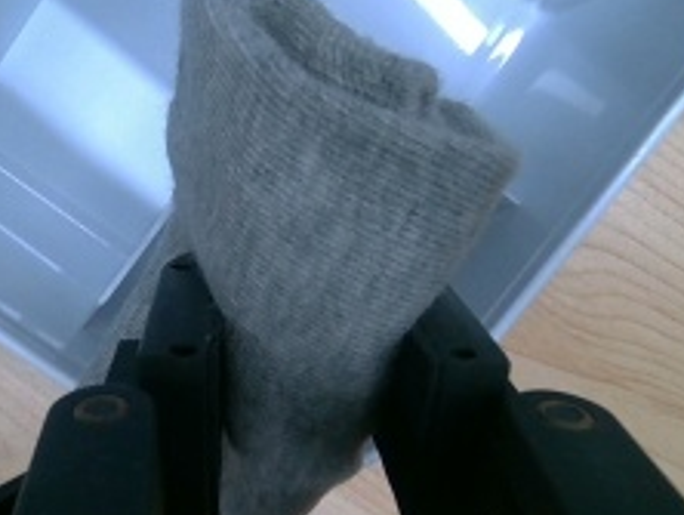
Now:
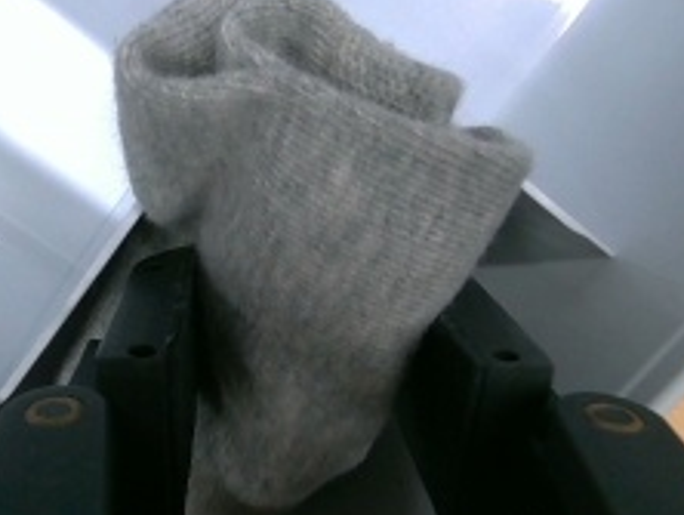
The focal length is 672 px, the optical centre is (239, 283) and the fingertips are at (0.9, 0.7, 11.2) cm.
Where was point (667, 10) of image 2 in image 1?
[569, 59]
